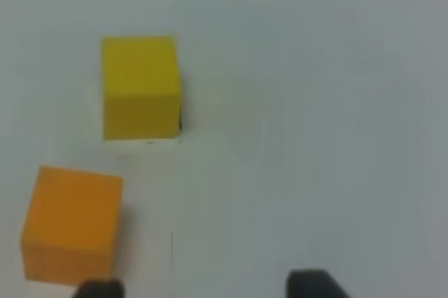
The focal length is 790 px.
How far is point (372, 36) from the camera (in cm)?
48.8
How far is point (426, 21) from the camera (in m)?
0.499
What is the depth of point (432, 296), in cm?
37.8
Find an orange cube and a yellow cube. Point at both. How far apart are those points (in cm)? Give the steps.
Orange cube: pixel (71, 224), depth ≈ 35.4 cm
Yellow cube: pixel (140, 86), depth ≈ 40.2 cm
Gap in the image plane ≈ 7.0 cm
Depth gap = 40.2 − 35.4 = 4.8 cm
Distance = √(gap in the image plane² + depth gap²) = √(7.0² + 4.8²) = 8.5 cm
